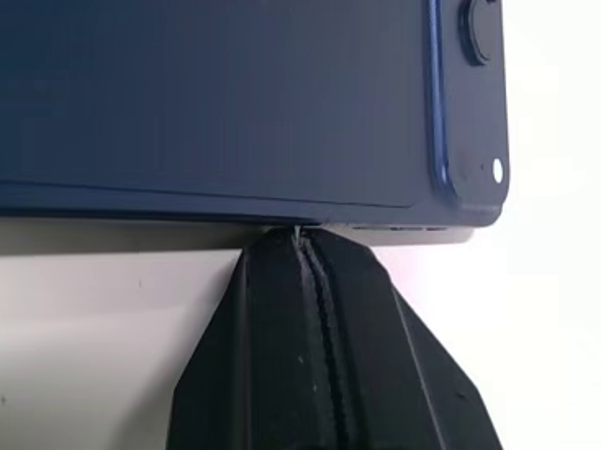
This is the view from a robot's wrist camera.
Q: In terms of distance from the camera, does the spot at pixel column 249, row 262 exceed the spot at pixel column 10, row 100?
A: Yes
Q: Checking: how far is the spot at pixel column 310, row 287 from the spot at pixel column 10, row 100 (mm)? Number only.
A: 41
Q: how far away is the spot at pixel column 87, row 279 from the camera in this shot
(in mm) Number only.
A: 78
